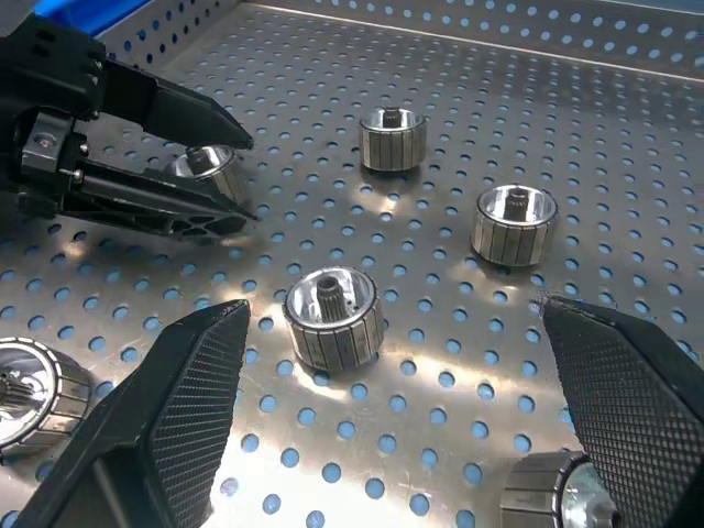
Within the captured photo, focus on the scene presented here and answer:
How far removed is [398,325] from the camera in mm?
192

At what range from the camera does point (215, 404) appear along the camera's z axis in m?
0.078

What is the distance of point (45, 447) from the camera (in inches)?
5.90

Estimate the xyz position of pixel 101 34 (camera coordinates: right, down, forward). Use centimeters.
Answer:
(-14.5, -13.6, 25.7)

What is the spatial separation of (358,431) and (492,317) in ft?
0.260

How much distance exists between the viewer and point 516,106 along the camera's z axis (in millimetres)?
299

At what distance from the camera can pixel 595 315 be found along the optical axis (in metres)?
0.084

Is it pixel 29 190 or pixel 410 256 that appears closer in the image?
pixel 29 190

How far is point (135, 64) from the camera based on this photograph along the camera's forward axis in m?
0.293

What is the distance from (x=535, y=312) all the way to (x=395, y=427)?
0.279ft

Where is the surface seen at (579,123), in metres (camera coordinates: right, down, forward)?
(0.157, -0.093, 0.290)

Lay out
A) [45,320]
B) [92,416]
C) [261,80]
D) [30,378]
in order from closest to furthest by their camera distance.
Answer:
[92,416]
[30,378]
[45,320]
[261,80]

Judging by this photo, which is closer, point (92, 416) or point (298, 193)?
point (92, 416)

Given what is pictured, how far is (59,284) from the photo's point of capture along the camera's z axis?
19.9cm

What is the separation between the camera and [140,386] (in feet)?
0.214

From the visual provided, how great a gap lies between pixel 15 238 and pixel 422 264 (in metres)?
0.202

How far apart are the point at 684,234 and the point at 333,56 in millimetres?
261

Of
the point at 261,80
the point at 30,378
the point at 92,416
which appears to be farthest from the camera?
the point at 261,80

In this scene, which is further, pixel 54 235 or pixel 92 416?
pixel 54 235

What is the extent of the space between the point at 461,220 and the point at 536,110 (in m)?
0.125

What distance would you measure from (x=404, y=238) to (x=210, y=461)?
0.166 m

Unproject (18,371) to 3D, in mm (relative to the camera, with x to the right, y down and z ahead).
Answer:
(-112, 37, 148)

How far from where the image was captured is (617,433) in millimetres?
73
